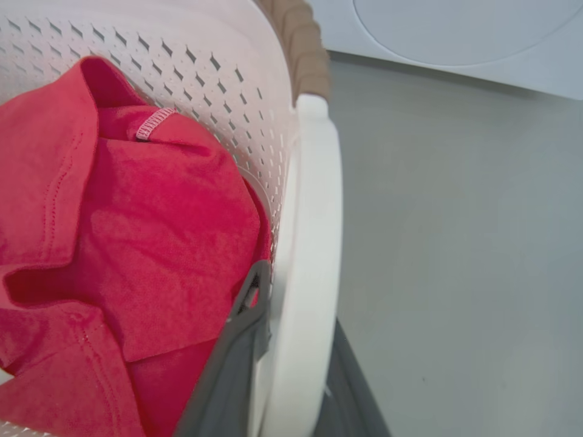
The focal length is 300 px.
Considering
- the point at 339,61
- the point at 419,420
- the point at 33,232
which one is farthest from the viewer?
the point at 339,61

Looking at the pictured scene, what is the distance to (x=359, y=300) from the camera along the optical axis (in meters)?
0.224

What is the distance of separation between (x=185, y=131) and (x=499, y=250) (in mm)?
235

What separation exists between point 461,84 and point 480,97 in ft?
0.060

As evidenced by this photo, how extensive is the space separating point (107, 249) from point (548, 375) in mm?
300

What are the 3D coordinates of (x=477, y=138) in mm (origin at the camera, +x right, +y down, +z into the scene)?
(150, -65, 250)

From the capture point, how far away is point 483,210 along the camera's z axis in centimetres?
23.5

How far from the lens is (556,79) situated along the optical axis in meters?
0.237

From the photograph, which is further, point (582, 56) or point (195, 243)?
point (582, 56)

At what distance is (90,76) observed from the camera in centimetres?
17.4

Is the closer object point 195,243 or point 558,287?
point 195,243

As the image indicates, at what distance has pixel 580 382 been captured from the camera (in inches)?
7.82

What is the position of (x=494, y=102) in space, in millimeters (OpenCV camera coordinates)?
(167, -96, 256)

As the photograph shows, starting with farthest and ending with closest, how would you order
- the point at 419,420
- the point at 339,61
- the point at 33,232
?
1. the point at 339,61
2. the point at 419,420
3. the point at 33,232

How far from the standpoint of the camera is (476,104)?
0.842 feet

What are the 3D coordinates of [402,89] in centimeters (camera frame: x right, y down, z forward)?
(9.4, -10.9, 26.4)

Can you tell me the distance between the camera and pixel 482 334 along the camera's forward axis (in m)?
0.213

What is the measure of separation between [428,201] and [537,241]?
0.084 metres

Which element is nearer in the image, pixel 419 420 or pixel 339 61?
pixel 419 420

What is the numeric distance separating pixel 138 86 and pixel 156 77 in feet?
0.051

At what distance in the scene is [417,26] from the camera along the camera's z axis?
22.4 cm

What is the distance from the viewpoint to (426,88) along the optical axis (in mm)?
263

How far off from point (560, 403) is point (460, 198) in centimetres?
16.1
